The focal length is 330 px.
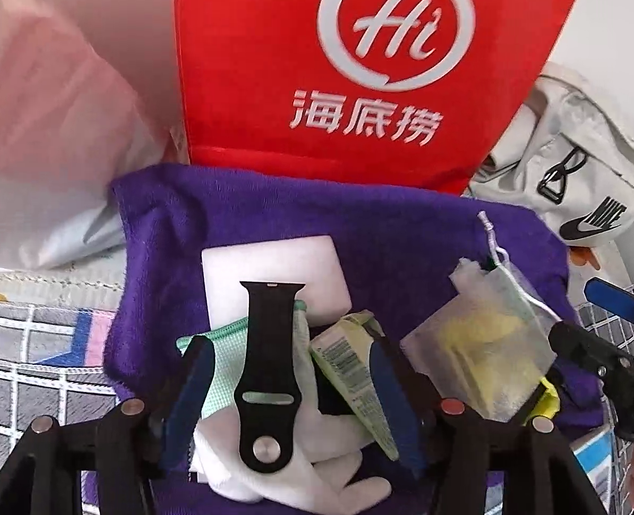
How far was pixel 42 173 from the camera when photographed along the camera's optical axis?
11.2 centimetres

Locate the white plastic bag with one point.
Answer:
(6, 104)

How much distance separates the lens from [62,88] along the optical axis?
0.10 metres

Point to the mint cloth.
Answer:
(218,369)

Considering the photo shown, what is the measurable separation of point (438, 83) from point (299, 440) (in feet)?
0.66

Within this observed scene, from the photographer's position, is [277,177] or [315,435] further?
[277,177]

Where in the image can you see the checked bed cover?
[6, 369]

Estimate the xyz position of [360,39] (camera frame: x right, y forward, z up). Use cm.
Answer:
(2.4, 13.9, 11.1)

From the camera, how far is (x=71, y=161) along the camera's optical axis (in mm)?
127

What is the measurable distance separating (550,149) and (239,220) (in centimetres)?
27.9

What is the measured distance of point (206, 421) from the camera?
0.382 ft

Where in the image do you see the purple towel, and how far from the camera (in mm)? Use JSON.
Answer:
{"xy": [404, 231], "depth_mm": 249}

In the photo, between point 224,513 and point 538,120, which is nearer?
point 224,513

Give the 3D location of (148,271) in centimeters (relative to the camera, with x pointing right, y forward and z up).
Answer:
(-9.4, 16.6, -0.8)

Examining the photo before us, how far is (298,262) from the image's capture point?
0.608ft

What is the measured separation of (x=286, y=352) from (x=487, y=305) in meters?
0.14

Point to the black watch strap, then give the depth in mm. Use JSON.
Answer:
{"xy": [268, 380], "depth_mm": 130}

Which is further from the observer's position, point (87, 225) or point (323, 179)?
point (323, 179)

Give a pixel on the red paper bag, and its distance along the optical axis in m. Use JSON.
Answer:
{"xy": [351, 51], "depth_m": 0.146}

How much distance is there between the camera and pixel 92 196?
0.501ft

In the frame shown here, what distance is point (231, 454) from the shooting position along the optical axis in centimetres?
10.7

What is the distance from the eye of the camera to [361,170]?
223 millimetres

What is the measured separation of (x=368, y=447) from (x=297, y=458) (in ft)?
0.22
